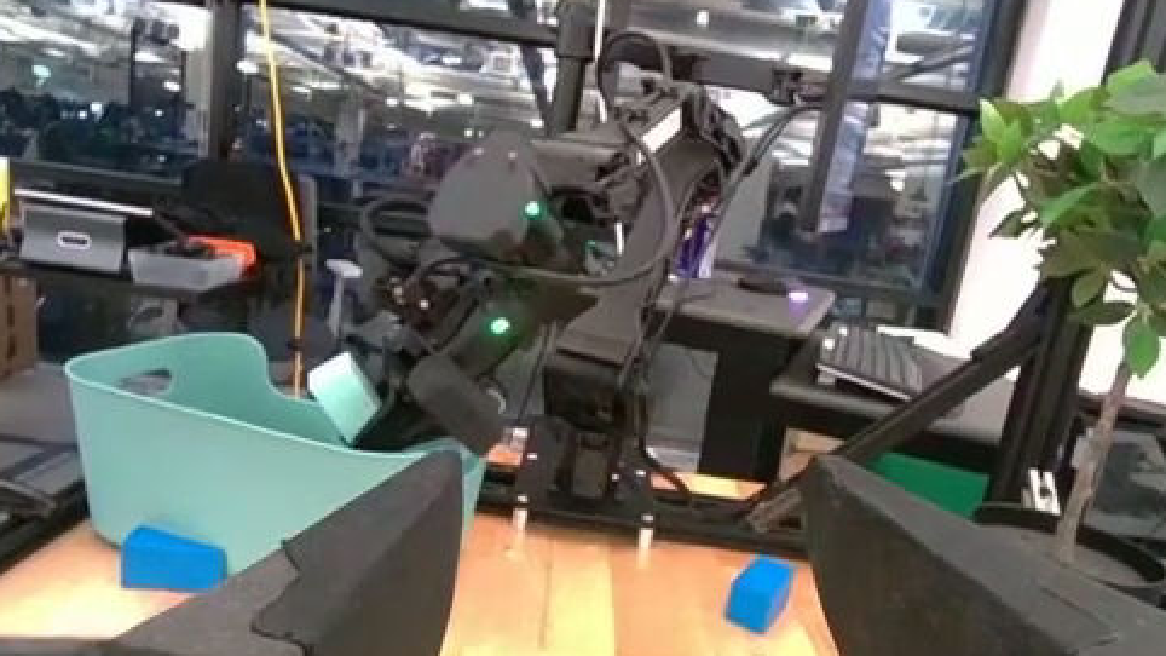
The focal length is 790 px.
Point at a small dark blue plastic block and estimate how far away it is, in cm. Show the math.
Pixel: (763, 587)
Edges: (743, 626), (776, 559)
Size in pixels = √((776 − 743)² + (626 − 559)²) = 75 px
Actual size ≈ 5.7 cm
Distance = focal length × actual size / size in pixels = 790 × 5.7 / 75 = 60.0 cm
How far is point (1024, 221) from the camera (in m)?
0.54
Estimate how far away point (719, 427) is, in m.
1.08
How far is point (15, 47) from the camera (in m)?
3.22
